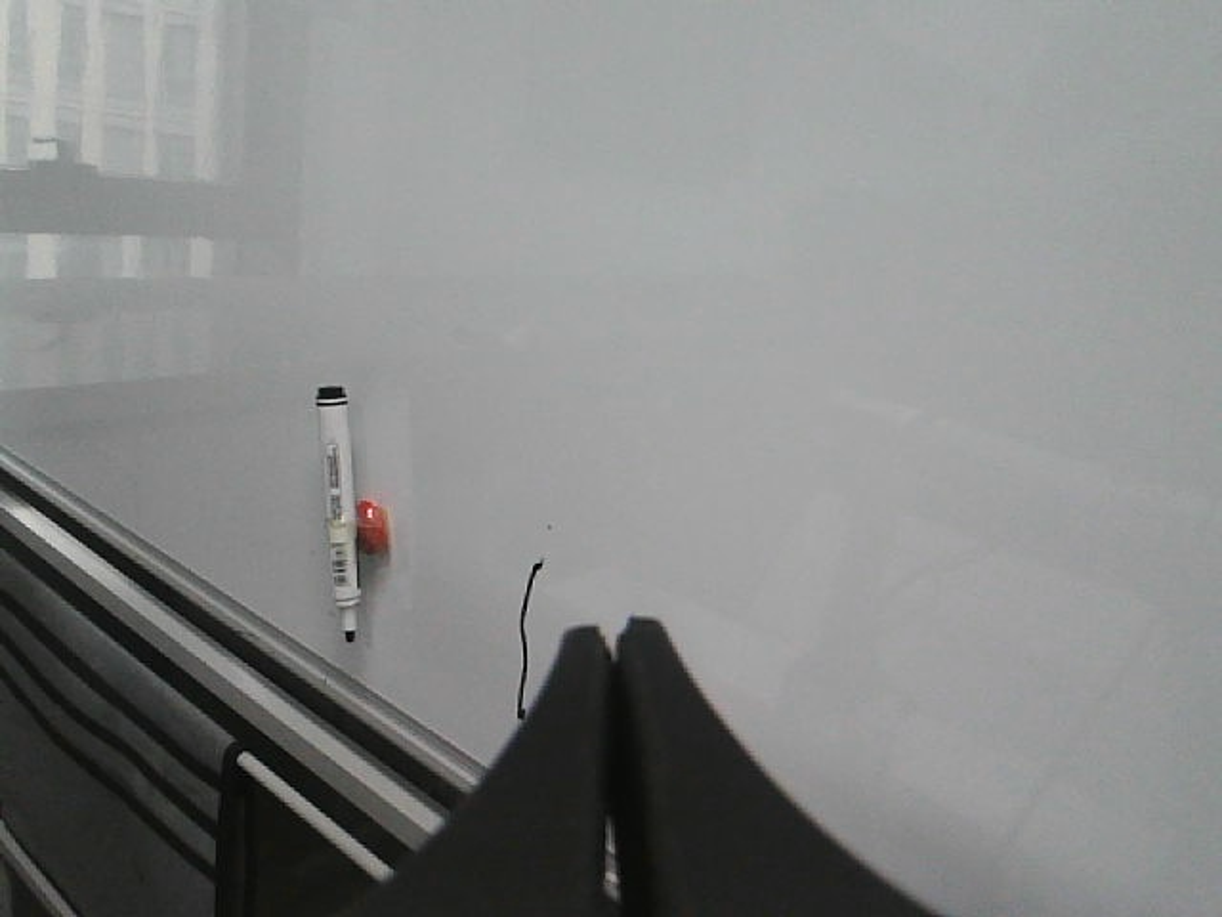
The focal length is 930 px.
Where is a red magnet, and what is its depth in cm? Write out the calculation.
Location: (371, 514)
Edge pixels: (373, 501), (373, 553)
Apparent span = 553 − 501 = 52 px
Physical span ≈ 2.7 cm
Depth = focal length × physical span ÷ apparent span = 930 × 2.7 ÷ 52 = 48.3 cm
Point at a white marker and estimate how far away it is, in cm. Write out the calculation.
Location: (333, 400)
Edge pixels: (331, 386), (349, 641)
Apparent span = √((349 − 331)² + (641 − 386)²) = 256 px
Physical span ≈ 14.6 cm
Depth = focal length × physical span ÷ apparent span = 930 × 14.6 ÷ 256 = 53.0 cm
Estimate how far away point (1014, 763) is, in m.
0.311
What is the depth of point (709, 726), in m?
0.087
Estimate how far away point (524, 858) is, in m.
0.067
